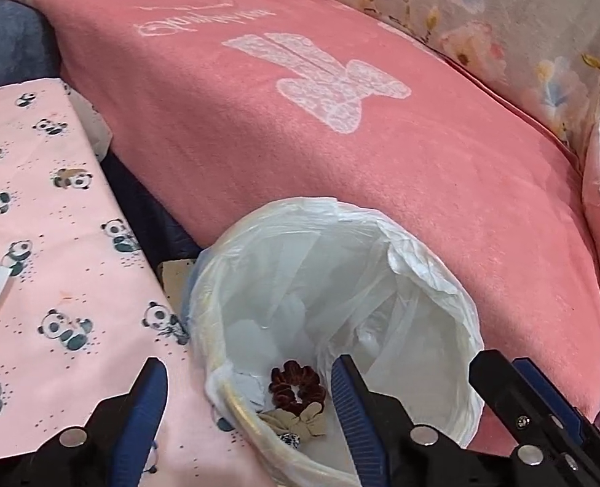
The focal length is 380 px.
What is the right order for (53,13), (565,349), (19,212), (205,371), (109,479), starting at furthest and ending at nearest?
(53,13) > (565,349) > (19,212) > (205,371) > (109,479)

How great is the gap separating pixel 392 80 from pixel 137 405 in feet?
2.030

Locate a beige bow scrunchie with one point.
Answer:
(300, 418)

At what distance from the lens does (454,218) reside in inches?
15.51

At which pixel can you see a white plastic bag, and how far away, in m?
(430, 258), 0.357 m

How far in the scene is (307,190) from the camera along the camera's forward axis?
39.9cm

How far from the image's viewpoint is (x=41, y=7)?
0.473m

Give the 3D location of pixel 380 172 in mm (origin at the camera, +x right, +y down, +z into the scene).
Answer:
(85, -73, 384)

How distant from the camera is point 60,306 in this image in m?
0.214

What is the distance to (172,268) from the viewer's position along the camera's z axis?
0.531 meters

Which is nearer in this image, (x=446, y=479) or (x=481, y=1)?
(x=446, y=479)

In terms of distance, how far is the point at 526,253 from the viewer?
1.375 ft

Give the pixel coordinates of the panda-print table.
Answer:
[31,172]

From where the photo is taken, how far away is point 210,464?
193mm

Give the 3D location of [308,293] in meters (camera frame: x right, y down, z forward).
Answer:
(0.011, 0.057, 0.434)

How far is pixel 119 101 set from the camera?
48.6cm

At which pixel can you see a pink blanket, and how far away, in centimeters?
(339, 110), 42.9 centimeters

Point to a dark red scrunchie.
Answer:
[296,385]

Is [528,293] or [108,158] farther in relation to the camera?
[108,158]

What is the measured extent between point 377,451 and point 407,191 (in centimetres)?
33.7

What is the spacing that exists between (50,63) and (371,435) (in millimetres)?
810

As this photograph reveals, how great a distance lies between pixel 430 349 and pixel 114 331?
0.293 metres
